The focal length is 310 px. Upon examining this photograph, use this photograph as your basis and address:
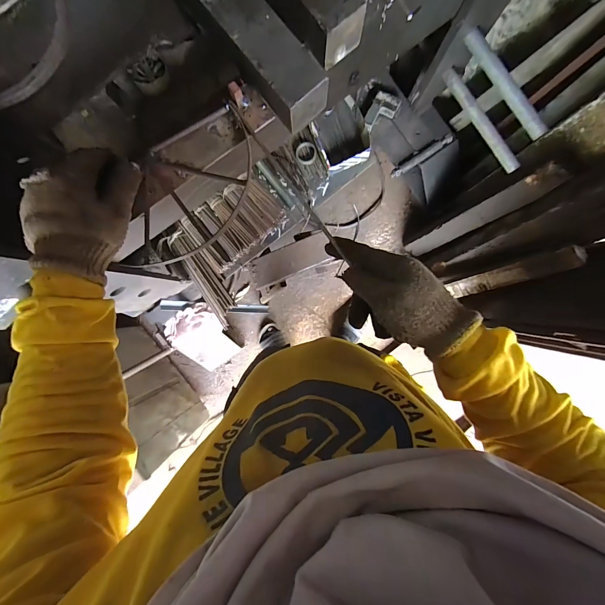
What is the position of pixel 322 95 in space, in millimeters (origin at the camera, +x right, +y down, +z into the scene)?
(21, -216, 323)

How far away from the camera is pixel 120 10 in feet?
1.486

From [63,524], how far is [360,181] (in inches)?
52.31

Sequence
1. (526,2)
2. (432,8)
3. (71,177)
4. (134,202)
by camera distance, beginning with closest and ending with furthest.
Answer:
(71,177), (134,202), (432,8), (526,2)

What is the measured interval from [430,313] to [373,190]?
44.20 inches

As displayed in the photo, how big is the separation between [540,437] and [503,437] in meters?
0.028

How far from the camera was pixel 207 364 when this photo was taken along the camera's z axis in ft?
4.008

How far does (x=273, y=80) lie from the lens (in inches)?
11.92

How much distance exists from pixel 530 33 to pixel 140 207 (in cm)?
102.8

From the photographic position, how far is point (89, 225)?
0.297 meters

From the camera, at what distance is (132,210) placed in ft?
1.111

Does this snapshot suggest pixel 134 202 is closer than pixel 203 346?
Yes

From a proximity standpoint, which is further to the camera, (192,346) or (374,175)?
(374,175)

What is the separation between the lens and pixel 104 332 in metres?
0.313

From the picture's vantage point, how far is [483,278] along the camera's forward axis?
945 mm

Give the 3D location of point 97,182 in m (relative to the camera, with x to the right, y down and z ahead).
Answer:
(-0.212, -0.124, 0.321)

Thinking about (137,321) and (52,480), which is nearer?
(52,480)

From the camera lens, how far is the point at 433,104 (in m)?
1.033

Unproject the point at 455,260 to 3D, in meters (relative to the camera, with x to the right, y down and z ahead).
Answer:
(0.508, -0.141, 1.030)

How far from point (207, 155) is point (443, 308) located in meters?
0.298

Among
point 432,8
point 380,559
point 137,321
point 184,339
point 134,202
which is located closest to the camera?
point 380,559

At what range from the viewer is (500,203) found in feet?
2.823

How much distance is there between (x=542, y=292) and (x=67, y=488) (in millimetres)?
1154
